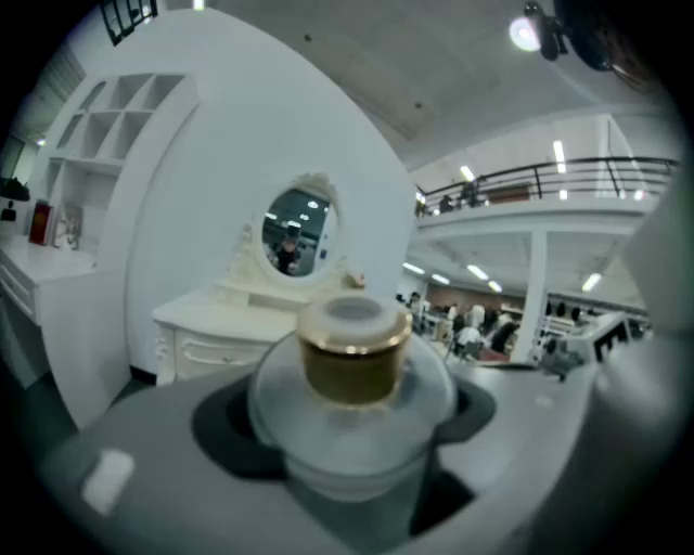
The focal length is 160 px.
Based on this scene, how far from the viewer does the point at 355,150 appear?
3.278 ft

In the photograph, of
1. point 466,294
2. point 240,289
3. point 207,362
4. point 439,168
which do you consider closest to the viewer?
point 207,362

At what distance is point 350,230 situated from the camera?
1049 mm

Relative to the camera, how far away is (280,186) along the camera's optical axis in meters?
0.80

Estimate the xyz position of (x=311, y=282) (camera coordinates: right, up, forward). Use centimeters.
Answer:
(-21.1, -2.8, 94.0)

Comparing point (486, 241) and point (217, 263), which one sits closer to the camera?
point (217, 263)

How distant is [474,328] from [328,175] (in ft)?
13.24

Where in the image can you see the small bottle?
(351, 359)

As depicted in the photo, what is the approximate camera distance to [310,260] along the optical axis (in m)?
0.97

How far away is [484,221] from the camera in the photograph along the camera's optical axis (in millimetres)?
2273

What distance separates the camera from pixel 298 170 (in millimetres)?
859

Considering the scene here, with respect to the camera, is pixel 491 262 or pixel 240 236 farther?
pixel 491 262

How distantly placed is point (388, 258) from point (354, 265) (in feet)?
1.06

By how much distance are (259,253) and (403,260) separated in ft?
3.56

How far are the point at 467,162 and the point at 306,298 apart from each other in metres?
5.60

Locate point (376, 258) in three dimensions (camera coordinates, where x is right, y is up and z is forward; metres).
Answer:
(0.211, 0.141, 1.181)

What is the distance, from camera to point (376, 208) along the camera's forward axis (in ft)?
3.72

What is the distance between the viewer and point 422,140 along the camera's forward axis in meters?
3.48
